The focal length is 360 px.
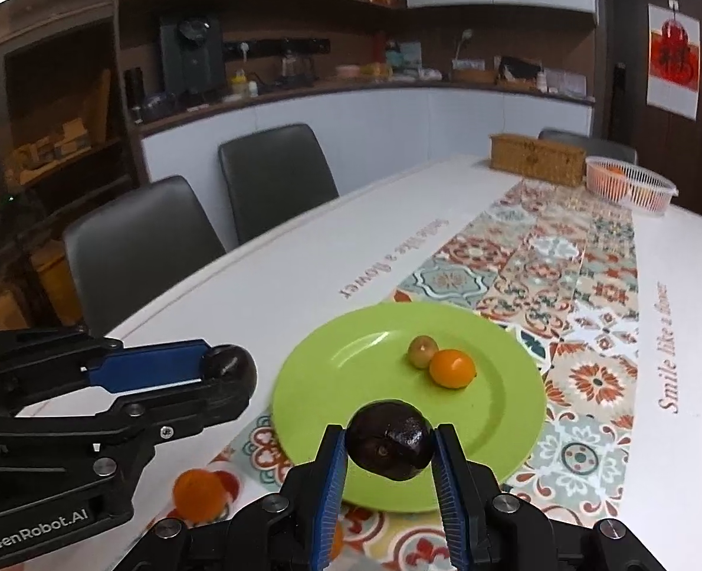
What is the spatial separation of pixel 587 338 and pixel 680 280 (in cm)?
28.9

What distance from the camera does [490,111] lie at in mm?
1632

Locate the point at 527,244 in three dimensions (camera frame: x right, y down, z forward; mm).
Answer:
(264, -69, 507)

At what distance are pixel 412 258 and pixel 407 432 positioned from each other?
405 millimetres

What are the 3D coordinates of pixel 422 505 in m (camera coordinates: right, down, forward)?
(0.040, 0.129, 0.184)

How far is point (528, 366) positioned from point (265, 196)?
36.95 inches

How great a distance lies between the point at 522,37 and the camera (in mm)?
1514

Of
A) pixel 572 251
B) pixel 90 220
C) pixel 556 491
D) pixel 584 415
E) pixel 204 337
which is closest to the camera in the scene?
pixel 556 491

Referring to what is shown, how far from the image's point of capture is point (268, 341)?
370 millimetres

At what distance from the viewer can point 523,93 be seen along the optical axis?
4.865ft

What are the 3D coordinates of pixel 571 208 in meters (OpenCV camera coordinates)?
(0.449, -0.176, 0.645)

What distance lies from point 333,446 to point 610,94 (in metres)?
2.288

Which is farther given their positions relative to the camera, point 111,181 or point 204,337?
point 111,181

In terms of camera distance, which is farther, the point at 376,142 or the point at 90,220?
the point at 376,142

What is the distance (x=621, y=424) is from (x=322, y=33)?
80.73 inches

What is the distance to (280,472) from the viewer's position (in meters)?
0.236

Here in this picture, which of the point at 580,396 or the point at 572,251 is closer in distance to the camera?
the point at 580,396

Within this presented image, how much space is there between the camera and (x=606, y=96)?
4.685ft

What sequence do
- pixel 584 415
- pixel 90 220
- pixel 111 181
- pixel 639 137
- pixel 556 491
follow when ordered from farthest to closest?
1. pixel 639 137
2. pixel 111 181
3. pixel 90 220
4. pixel 584 415
5. pixel 556 491

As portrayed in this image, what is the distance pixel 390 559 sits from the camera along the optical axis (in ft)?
0.563

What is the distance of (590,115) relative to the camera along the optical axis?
1323 mm

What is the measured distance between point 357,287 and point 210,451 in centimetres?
25.4

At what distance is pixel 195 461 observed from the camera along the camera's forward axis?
24.8 centimetres
